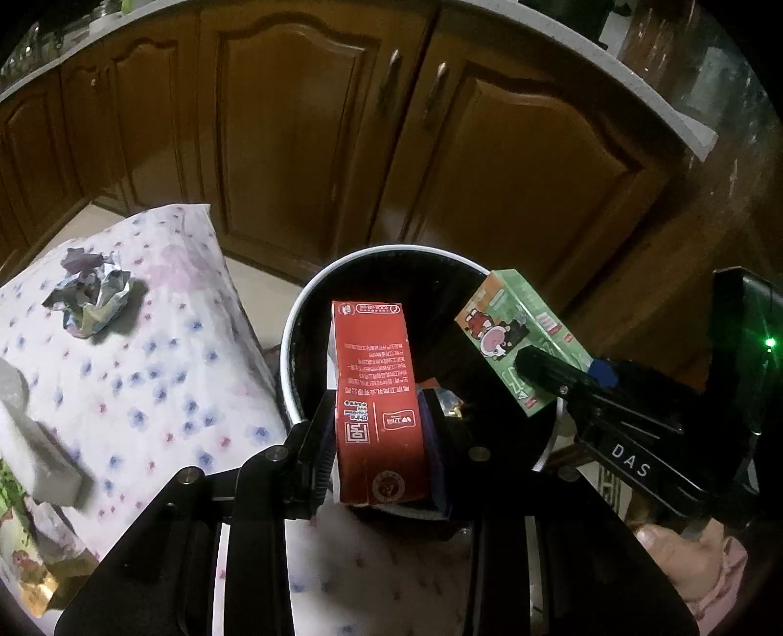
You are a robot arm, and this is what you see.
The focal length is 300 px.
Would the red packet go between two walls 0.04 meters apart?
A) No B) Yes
B
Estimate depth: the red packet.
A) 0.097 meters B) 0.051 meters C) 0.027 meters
A
